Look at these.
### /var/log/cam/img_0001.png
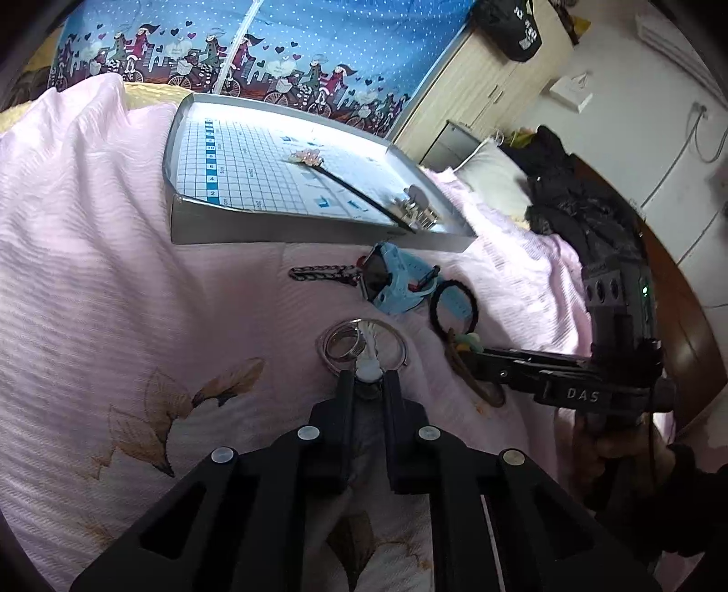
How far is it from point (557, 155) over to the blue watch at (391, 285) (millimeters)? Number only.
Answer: 1335
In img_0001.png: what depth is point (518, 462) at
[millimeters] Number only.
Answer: 61
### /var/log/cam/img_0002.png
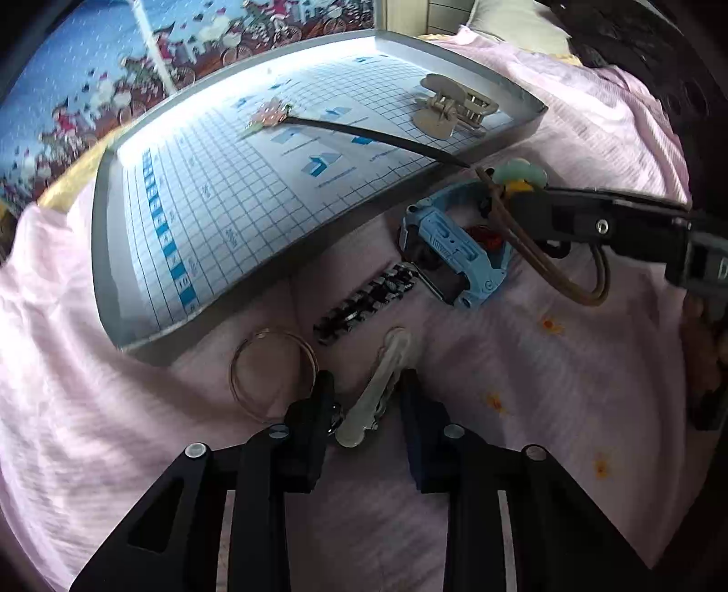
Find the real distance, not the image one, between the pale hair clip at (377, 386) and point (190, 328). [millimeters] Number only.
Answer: 84
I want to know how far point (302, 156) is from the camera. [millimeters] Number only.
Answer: 164
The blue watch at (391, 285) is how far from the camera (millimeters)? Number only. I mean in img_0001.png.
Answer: 193
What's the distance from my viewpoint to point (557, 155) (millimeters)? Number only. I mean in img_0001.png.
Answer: 932
